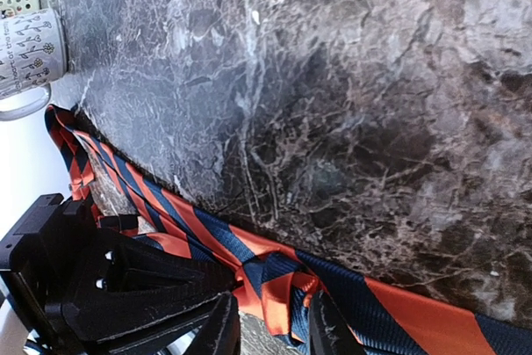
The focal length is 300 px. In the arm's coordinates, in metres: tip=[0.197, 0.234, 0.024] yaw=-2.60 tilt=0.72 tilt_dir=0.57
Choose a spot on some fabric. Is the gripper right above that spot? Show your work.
Fabric: pixel (400, 326)
Where the gripper would land: (279, 300)
Error right in the image ≈ 0.040 m
Error up in the image ≈ 0.006 m (measured parallel to the ground, though from here the point appears below the landing spot)
Image right, in the arm's axes = (cos(yaw), sin(yaw)) = (cos(-2.60), sin(-2.60)) = (-0.857, -0.516)
Image up, in the arm's axes = (-sin(yaw), cos(yaw)) = (0.516, -0.857)
Move = error right · image right + error up · image up = 0.040 · (-0.857, -0.516) + 0.006 · (0.516, -0.857) = (-0.031, -0.026) m
Goal = tip + move = (0.197, 0.234) + (-0.031, -0.026) = (0.166, 0.208) m
Length of the move = √((-0.031)² + (-0.026)²) = 0.040 m
Lined up (within 0.02 m)? 0.040 ≥ 0.02, so no
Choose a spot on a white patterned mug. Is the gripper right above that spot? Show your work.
White patterned mug: pixel (32, 40)
Where the gripper would land: (279, 300)
Error right in the image ≈ -0.304 m
Error up in the image ≈ 0.093 m
Image right, in the arm's axes = (cos(yaw), sin(yaw)) = (cos(-2.60), sin(-2.60)) = (-0.857, -0.516)
Image up, in the arm's axes = (-sin(yaw), cos(yaw)) = (0.516, -0.857)
Move = error right · image right + error up · image up = -0.304 · (-0.857, -0.516) + 0.093 · (0.516, -0.857) = (0.309, 0.077) m
Goal = tip + move = (0.197, 0.234) + (0.309, 0.077) = (0.506, 0.311) m
Length of the move = √(0.309² + 0.077²) = 0.318 m
Lined up (within 0.02 m)? 0.318 ≥ 0.02, so no
